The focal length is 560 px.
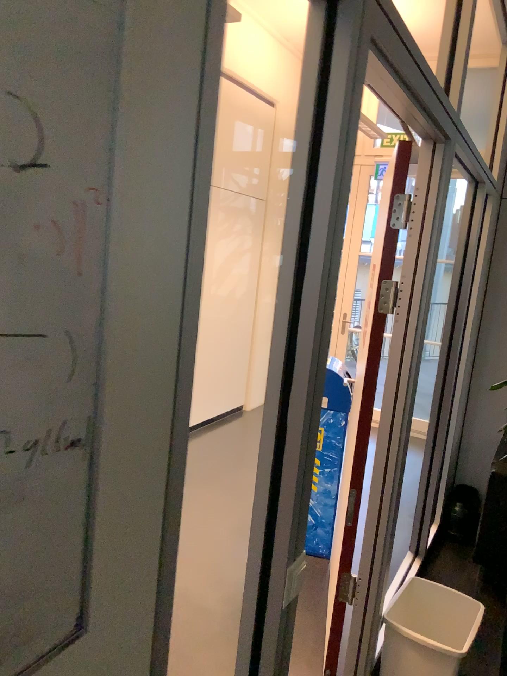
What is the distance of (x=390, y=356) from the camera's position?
2.00m

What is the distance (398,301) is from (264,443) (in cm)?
102

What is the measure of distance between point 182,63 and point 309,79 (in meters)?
0.53

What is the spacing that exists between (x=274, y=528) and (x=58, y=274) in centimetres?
83

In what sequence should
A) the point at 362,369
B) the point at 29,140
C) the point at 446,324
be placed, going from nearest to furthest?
the point at 29,140 → the point at 362,369 → the point at 446,324

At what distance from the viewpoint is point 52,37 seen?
16.2 inches

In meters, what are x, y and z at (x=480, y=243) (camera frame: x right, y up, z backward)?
(1.18, 0.46, -2.92)

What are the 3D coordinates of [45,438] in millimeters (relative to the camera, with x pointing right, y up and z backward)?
(-172, -89, -466)

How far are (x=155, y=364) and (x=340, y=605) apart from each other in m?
1.91

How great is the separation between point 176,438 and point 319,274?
1.64ft

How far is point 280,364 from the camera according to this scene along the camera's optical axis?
1.08 meters

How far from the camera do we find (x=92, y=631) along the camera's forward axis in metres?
0.60

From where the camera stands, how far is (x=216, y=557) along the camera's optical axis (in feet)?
10.4

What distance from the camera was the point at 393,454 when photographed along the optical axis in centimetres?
202

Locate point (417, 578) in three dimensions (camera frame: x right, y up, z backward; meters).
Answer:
(0.77, -1.15, -2.62)

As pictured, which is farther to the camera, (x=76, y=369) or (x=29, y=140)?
(x=76, y=369)

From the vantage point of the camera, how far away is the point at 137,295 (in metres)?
0.57

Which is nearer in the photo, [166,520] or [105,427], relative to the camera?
[105,427]

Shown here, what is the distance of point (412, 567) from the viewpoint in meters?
2.75

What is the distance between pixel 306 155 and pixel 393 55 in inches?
16.1

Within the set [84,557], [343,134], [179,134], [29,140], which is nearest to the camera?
[29,140]

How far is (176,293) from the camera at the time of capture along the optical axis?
633mm

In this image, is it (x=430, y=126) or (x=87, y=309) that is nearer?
(x=87, y=309)
